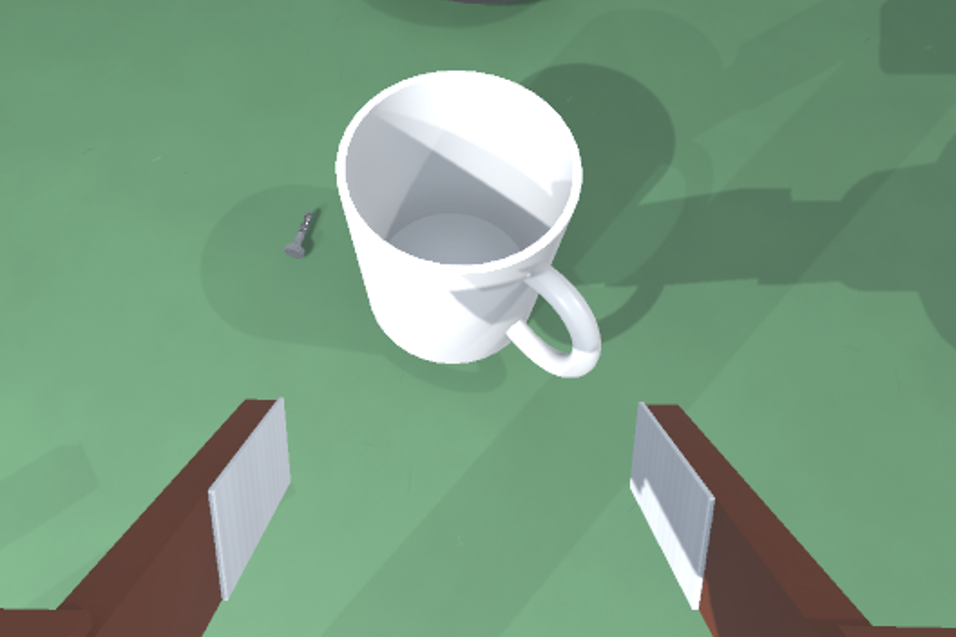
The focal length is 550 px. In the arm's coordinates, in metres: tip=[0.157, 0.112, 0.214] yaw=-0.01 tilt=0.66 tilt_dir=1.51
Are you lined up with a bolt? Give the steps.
Bolt: at (296, 245)
Spot straight below the gripper: (447, 491)
Error right in the picture ≈ -0.077 m
Error up in the picture ≈ 0.114 m
Picture right, in the arm's axes = (cos(yaw), sin(yaw)) = (cos(-0.01), sin(-0.01)) = (1.000, -0.010)
Picture up, in the arm's axes = (-sin(yaw), cos(yaw)) = (0.010, 1.000)
Move = error right · picture right + error up · picture up = -0.077 · (1.000, -0.010) + 0.114 · (0.010, 1.000) = (-0.076, 0.115) m
Target = tip + move = (0.157, 0.112) + (-0.076, 0.115) = (0.081, 0.227) m
Distance to move = √((-0.076)² + 0.115²) = 0.138 m
Lined up (within 0.02 m)? 0.138 ≥ 0.02, so no
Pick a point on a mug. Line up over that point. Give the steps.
Mug: at (462, 207)
Spot straight below the gripper: (447, 491)
Error right in the picture ≈ 0.006 m
Error up in the picture ≈ 0.138 m
Picture right, in the arm's axes = (cos(yaw), sin(yaw)) = (cos(-0.01), sin(-0.01)) = (1.000, -0.010)
Picture up, in the arm's axes = (-sin(yaw), cos(yaw)) = (0.010, 1.000)
Move = error right · picture right + error up · picture up = 0.006 · (1.000, -0.010) + 0.138 · (0.010, 1.000) = (0.007, 0.138) m
Target = tip + move = (0.157, 0.112) + (0.007, 0.138) = (0.164, 0.250) m
Distance to move = √(0.007² + 0.138²) = 0.138 m
Lined up before moving (within 0.02 m)? 0.138 ≥ 0.02, so no
